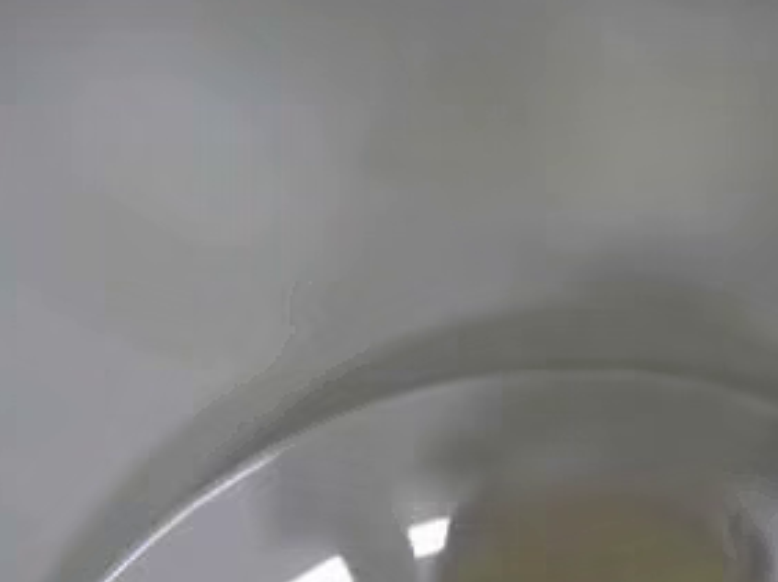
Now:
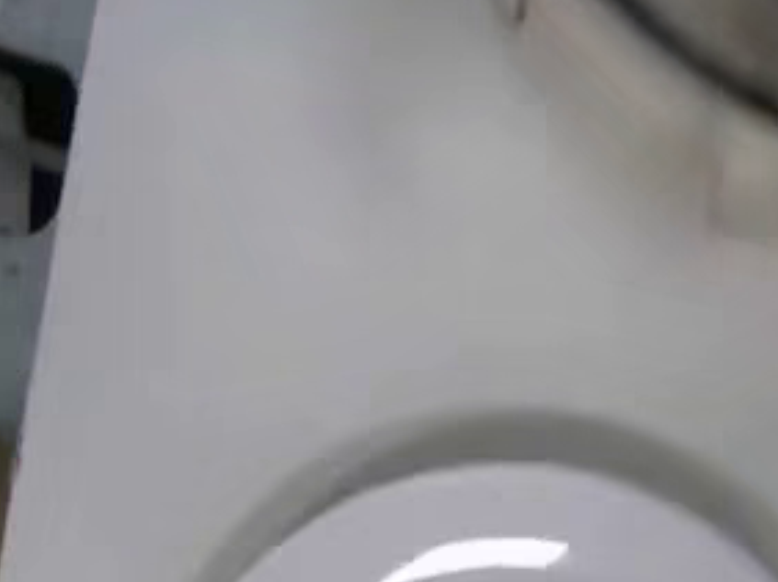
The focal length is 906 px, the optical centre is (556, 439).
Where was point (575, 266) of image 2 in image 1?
[590, 61]
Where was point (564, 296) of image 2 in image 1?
[577, 110]
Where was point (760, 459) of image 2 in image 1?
out of view
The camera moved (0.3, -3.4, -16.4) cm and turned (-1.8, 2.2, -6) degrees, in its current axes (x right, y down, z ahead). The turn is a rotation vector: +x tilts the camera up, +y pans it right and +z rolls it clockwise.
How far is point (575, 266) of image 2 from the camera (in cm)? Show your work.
In image 1: (590, 61)
Lens distortion: small
With the camera's turn undone = (590, 61) rotated by (1.8, -2.2, 6) degrees = (597, 32)
Parallax in y = 32 - 266 = -234 px
Pixels from centre = 32 - 439 = -407 px
Depth = (focal length * move down - pixels from centre * move ahead) / parallax = (906 * (-3.4) - (-407) * (-16.4)) / (-234) = (-3080.4 - 6674.8) / (-234) = -9755.2 / (-234) = 41.7 cm
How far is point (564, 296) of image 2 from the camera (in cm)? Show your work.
In image 1: (577, 110)
Lens distortion: small
With the camera's turn undone = (577, 110) rotated by (1.8, -2.2, 6) degrees = (578, 80)
Parallax in y = 80 - 296 = -216 px
Pixels from centre = 80 - 439 = -359 px
Depth = (focal length * move down - pixels from centre * move ahead) / parallax = (906 * (-3.4) - (-359) * (-16.4)) / (-216) = (-3080.4 - 5887.6) / (-216) = -8968 / (-216) = 41.5 cm
